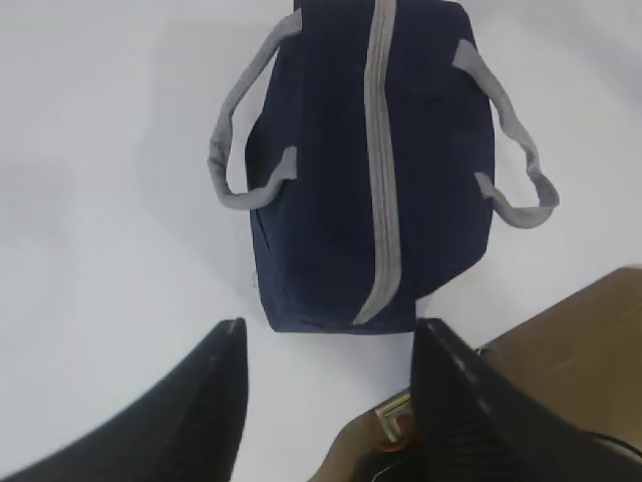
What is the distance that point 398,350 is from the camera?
1.518ft

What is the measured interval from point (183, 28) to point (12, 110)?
0.644 ft

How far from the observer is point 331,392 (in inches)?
17.74

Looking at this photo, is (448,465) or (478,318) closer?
(448,465)

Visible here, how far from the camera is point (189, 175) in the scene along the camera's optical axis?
50.3 cm

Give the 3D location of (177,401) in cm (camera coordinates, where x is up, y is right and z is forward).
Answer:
(-2.9, -2.4, 8.1)

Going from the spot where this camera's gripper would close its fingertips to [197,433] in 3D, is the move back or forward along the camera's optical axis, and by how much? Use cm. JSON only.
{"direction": "back", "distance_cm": 4.1}

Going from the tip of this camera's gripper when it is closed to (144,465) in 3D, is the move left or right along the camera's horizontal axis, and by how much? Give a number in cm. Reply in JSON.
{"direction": "left", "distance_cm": 2.5}

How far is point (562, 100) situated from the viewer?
21.57 inches

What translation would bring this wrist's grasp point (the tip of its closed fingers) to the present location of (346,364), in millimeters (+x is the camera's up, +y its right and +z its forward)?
(-97, 21, 337)

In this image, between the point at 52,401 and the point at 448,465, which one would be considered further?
the point at 52,401

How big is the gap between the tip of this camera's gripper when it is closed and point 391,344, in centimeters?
35.9

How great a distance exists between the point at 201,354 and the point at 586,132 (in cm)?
55.2

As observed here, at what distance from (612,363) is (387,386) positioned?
0.706 feet

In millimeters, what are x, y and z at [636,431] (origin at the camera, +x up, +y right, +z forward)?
(-188, 288, 453)

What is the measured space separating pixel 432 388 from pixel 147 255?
1.386 ft

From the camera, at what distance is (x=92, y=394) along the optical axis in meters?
0.440

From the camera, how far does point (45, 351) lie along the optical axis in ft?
1.472

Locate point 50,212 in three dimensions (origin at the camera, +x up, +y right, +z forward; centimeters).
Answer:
(1.2, -26.4, 48.6)

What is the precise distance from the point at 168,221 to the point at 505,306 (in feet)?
1.110

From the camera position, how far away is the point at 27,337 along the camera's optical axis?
1.480ft

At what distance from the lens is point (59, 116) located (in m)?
0.515

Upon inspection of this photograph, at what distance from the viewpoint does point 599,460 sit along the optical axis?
0.213 ft

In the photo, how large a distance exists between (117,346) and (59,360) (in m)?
0.051
